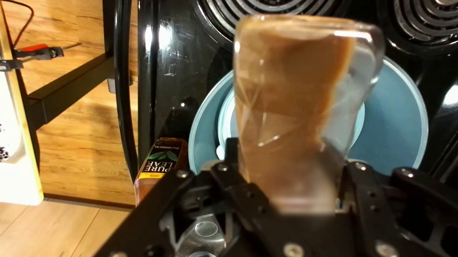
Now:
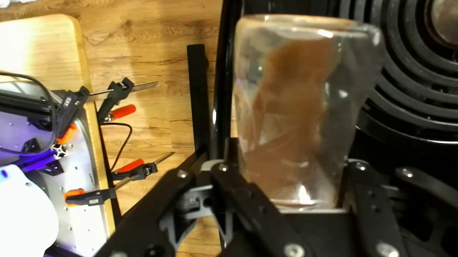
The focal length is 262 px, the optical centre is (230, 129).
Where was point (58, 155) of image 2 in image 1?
out of view
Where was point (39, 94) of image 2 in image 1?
out of view
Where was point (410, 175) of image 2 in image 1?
on the gripper
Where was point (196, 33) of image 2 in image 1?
out of view
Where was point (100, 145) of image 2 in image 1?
[1, 18]
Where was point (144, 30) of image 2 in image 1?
out of view
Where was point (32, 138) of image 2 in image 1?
out of view
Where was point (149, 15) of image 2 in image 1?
out of view
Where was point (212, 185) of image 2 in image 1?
on the gripper
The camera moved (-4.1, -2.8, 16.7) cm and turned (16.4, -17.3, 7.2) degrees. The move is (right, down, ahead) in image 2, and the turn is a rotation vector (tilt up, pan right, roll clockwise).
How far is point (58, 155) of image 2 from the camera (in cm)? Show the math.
Same point in image 1: out of view, so can't triangulate
Depth ~ 42.5 cm
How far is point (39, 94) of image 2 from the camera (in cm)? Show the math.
Same point in image 1: out of view, so can't triangulate
Depth ~ 40.3 cm
